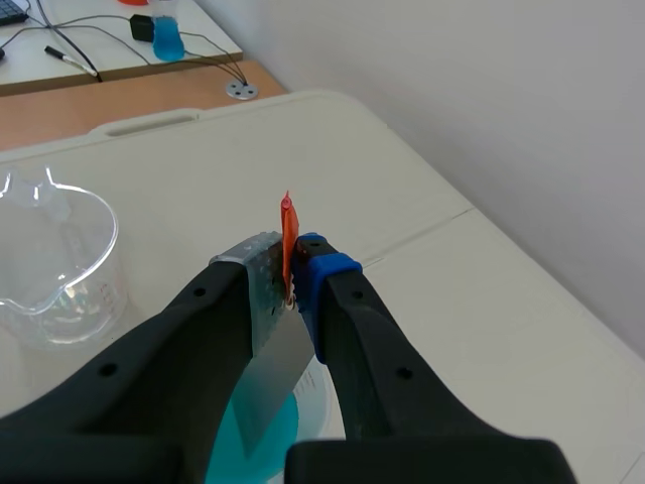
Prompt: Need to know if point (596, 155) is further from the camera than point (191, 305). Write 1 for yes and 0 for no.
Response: 1

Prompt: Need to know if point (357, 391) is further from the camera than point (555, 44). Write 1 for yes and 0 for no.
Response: 0

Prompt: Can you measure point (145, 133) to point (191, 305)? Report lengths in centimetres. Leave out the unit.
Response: 40.6

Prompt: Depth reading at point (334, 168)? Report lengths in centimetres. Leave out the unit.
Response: 45.3

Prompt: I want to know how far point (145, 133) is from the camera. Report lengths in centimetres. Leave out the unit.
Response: 42.8

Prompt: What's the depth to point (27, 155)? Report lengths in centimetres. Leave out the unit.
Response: 37.6

